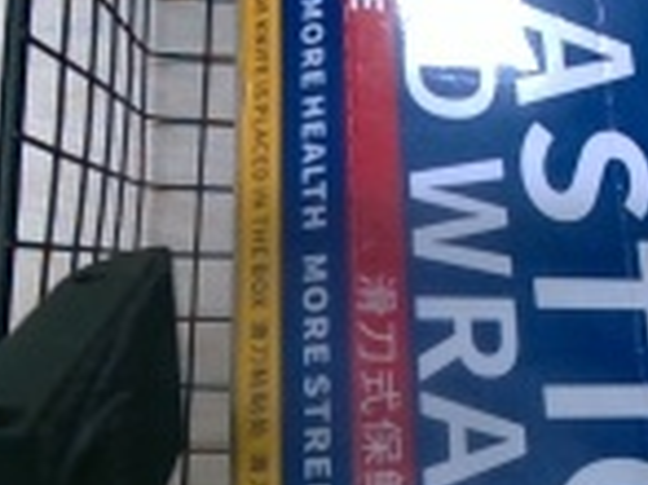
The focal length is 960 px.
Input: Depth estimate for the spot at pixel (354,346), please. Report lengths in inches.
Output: 3.4 inches
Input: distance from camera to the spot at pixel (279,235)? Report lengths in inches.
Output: 3.6 inches
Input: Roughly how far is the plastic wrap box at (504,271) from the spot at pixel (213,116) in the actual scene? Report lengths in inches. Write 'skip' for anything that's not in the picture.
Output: 4.4 inches
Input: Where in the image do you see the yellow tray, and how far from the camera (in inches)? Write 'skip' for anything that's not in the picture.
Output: skip
